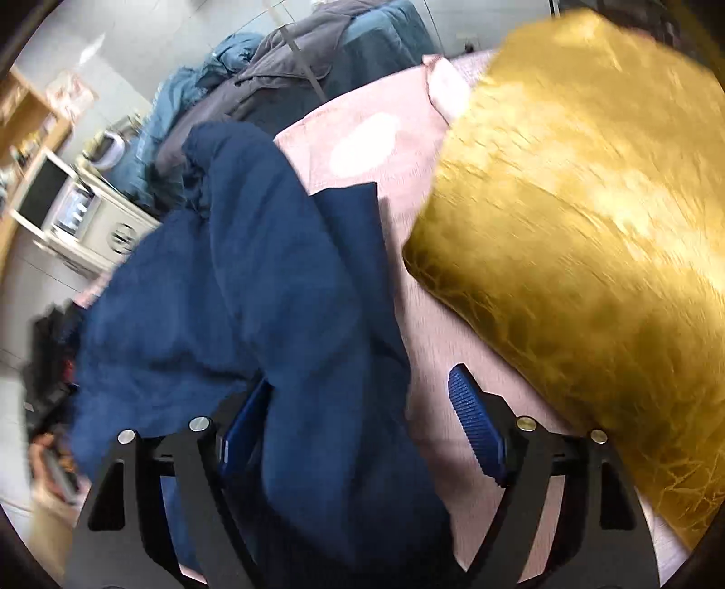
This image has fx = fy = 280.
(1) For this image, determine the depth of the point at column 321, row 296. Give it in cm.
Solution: About 11.0 centimeters from the camera.
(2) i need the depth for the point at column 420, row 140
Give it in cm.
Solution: Depth: 18.3 centimeters.
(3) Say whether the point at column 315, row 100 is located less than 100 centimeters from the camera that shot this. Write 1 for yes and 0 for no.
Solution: 1
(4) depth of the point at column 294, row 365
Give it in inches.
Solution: 4.0 inches.
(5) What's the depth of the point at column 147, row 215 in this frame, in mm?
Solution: 1008 millimeters.
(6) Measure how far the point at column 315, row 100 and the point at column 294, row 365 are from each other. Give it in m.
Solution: Approximately 0.642 meters.
